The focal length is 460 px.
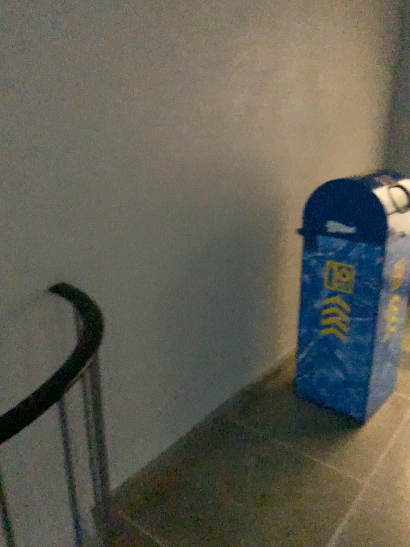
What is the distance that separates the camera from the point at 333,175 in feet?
8.43

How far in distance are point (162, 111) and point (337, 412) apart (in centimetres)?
158

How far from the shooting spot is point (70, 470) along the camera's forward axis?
4.79 feet

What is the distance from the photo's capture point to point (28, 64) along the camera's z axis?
1102mm

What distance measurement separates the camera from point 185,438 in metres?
1.96

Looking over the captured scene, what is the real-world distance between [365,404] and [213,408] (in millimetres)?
684

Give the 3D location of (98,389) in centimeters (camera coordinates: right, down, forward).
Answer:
(-25, 28, 108)

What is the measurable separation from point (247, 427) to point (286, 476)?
1.06 ft

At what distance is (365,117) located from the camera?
275 cm

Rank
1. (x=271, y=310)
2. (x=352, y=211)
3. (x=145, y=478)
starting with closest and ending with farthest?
(x=145, y=478) < (x=352, y=211) < (x=271, y=310)

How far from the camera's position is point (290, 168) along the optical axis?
2.18m

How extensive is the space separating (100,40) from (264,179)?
0.99 m

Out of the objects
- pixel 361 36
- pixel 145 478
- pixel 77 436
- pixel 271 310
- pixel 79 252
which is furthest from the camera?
pixel 361 36

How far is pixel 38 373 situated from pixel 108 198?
544mm

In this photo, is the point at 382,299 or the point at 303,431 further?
the point at 303,431

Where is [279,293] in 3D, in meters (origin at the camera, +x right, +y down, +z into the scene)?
(0.39, 0.13, 2.36)

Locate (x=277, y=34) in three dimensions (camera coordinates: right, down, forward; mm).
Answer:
(299, -949, 1871)

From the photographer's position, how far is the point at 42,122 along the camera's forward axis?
1.16 m

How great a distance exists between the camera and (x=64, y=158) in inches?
48.3

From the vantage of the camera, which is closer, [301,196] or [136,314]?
[136,314]

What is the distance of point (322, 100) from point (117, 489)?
196cm

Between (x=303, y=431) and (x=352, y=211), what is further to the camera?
(x=303, y=431)

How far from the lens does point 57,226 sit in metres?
1.25
